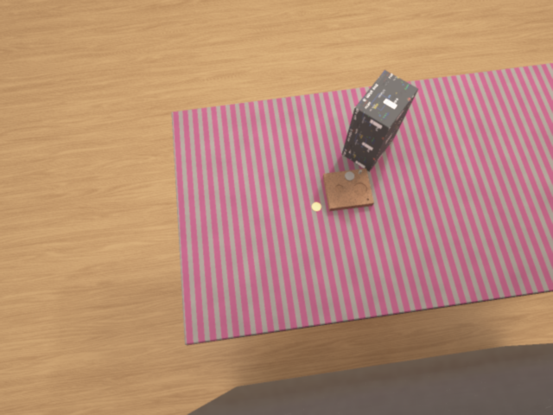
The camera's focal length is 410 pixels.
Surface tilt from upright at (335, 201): 90°
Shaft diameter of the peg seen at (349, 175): 0.8 inches
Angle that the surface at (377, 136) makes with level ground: 90°
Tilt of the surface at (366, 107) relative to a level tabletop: 1°
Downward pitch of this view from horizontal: 70°
